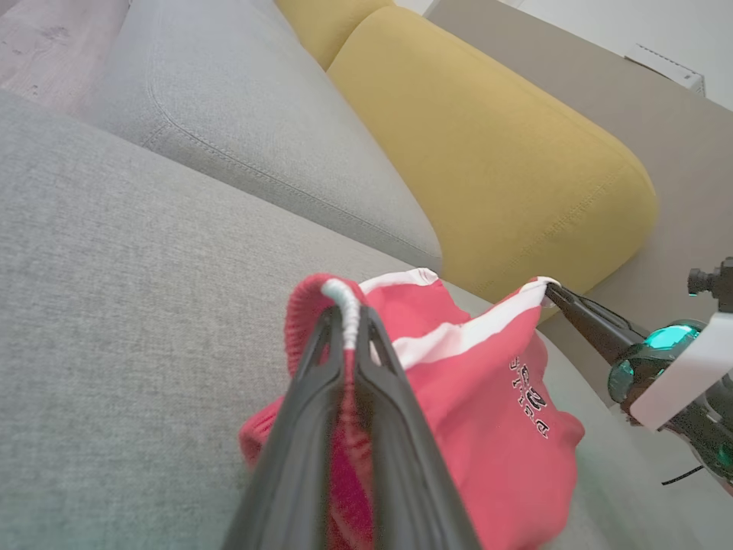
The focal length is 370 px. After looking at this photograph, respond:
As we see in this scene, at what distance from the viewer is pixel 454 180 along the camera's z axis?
32.50 inches

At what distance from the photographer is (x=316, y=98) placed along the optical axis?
0.742 meters

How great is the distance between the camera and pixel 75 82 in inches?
35.31

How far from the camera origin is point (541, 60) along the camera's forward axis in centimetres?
114.9

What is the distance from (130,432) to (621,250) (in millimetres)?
883

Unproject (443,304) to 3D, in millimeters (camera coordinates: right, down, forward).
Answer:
(56, 22, 273)

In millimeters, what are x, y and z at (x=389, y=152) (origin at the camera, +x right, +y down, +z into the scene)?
(59, -325, 1007)

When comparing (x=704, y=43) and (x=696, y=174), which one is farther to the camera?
(x=704, y=43)

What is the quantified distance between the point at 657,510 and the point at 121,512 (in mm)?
538

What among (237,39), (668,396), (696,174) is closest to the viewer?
(668,396)

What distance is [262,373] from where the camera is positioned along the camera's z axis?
0.161 metres

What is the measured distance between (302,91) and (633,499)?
0.770 m

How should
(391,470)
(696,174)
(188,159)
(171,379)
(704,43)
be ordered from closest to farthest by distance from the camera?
1. (391,470)
2. (171,379)
3. (188,159)
4. (696,174)
5. (704,43)

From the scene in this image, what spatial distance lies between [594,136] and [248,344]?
0.750 metres

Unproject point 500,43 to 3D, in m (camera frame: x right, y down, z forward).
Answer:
(0.450, -0.781, 1.286)

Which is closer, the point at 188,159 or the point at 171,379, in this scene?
the point at 171,379

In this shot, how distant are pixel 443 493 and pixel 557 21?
1859mm

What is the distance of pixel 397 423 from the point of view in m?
0.068

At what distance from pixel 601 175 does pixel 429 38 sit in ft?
2.274

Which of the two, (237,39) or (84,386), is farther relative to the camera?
(237,39)

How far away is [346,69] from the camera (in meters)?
1.323

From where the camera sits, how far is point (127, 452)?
0.106 m

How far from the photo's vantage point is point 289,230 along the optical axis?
293 mm
